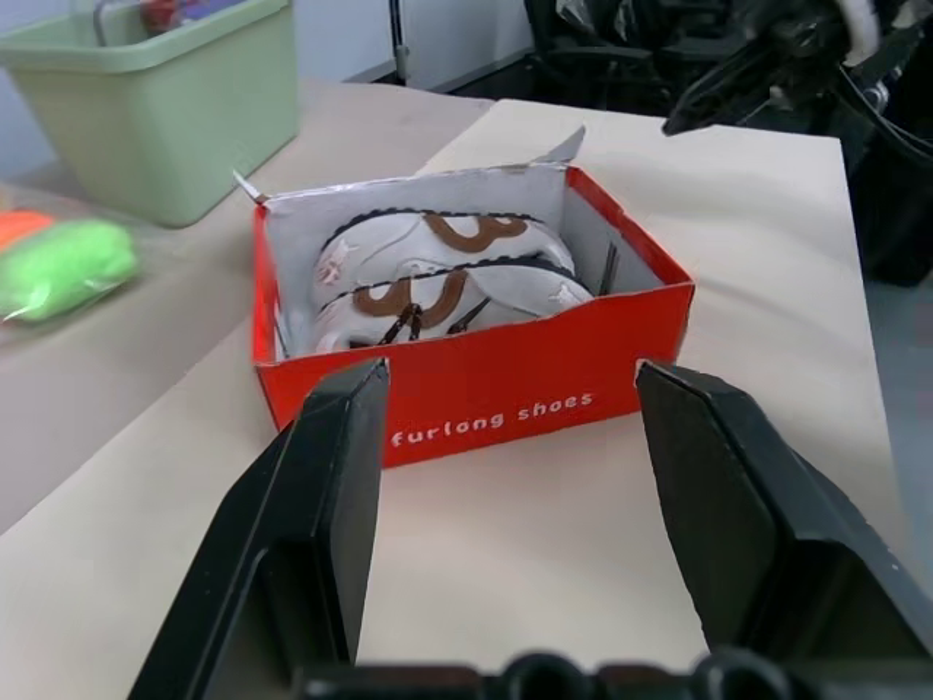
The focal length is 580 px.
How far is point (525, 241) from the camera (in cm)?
33.4
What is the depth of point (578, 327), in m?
0.253
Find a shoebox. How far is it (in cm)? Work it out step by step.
Pixel: (474, 390)
Endpoints: (252, 333), (683, 271)
Apparent size = √((683 - 252)² + (333 - 271)²) = 435 px
True size ≈ 19.4 cm
Distance from the camera = focal length × true size / apparent size = 580 × 19.4 / 435 = 25.9 cm
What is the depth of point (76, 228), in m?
0.399
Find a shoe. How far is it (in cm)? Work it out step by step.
Pixel: (381, 247)
Endpoints: (318, 265), (548, 232)
Apparent size = √((548 - 318)² + (265 - 232)²) = 232 px
True size ≈ 13.4 cm
Distance from the camera = focal length × true size / apparent size = 580 × 13.4 / 232 = 33.5 cm
